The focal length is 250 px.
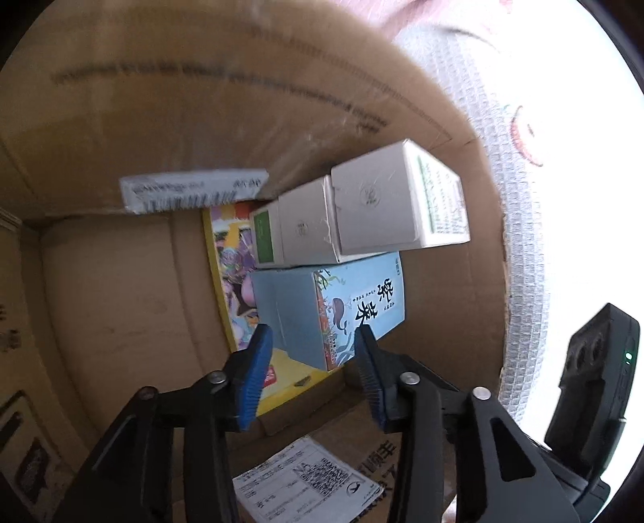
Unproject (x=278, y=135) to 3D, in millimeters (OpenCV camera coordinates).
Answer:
(-22, -70, 117)

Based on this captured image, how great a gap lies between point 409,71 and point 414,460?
0.493 feet

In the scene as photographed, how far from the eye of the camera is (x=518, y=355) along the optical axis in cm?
16.1

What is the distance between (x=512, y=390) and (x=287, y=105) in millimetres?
284

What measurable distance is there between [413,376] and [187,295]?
7.48 inches

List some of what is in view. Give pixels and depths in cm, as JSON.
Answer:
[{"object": "cardboard box", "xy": [121, 262], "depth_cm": 15.4}, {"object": "yellow picture book", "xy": [226, 258], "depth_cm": 20.7}]

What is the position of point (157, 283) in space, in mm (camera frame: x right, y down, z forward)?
(-137, 14, 176)

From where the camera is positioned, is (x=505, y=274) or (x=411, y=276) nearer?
(x=505, y=274)

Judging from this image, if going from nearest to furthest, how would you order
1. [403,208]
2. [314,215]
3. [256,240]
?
[403,208] → [314,215] → [256,240]

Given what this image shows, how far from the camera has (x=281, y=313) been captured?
0.190 metres

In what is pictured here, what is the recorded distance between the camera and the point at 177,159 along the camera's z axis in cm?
10.5

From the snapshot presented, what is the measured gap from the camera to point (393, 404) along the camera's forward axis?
0.069 m

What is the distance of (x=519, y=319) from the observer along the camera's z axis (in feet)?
0.535

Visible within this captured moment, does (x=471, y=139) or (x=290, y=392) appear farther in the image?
(x=290, y=392)

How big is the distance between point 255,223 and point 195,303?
91mm

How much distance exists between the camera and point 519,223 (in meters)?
0.158

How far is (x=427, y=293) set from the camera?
0.725ft

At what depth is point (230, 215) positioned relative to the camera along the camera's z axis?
0.691 feet
